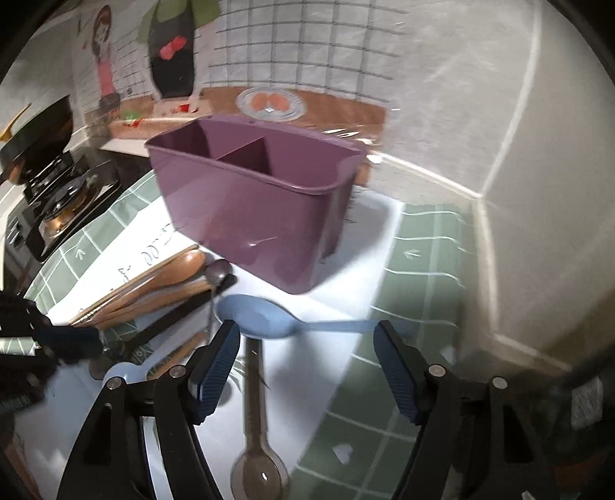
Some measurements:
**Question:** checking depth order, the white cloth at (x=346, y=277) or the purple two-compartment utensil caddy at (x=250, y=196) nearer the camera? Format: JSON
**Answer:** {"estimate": "purple two-compartment utensil caddy"}

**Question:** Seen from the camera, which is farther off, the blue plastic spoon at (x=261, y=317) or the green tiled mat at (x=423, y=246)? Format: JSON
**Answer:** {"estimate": "green tiled mat"}

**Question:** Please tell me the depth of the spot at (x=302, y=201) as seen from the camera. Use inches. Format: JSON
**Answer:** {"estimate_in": 4.9}

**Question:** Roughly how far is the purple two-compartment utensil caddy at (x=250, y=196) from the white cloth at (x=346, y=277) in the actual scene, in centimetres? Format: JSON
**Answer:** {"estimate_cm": 11.6}

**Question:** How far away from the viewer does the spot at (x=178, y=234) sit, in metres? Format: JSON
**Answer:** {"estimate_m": 0.234}

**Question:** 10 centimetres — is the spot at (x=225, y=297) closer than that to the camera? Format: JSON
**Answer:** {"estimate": false}

